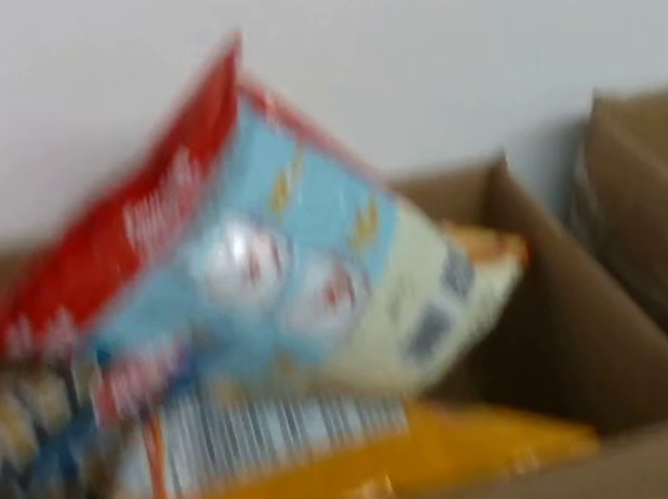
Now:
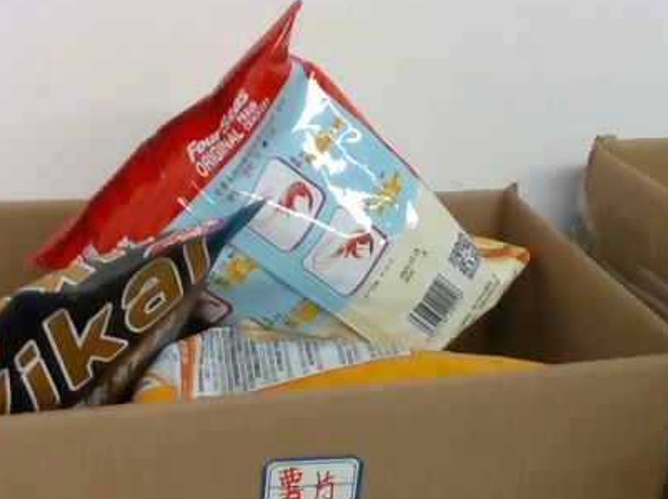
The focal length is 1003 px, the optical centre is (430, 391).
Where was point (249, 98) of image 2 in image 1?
[190, 154]
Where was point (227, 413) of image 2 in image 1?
out of view
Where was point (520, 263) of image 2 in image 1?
[518, 265]
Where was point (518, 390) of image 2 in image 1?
[536, 497]
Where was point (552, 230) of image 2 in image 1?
[551, 223]
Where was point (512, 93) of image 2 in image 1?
[492, 51]
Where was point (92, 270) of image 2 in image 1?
[32, 436]
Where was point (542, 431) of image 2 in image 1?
out of view
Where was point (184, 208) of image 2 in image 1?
[128, 282]
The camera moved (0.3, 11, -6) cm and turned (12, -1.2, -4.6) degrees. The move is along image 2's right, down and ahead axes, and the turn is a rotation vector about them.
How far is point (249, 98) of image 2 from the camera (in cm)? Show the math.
In image 1: (190, 154)
Lens distortion: small
With the camera's turn undone = (190, 154) rotated by (-12, 1.2, 4.6) degrees = (229, 352)
Shift in y = 352 − 98 = 254 px
Pixels from centre = 352 − 391 = -39 px
Depth = (focal length × move down − pixels from centre × move ahead) / shift = (1003 × 11 − (-39) × (-6)) / 254 = (11033 − 234) / 254 = 10799 / 254 = 42.5 cm
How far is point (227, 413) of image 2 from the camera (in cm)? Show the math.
In image 1: out of view, so can't triangulate
Depth ≈ 34.6 cm
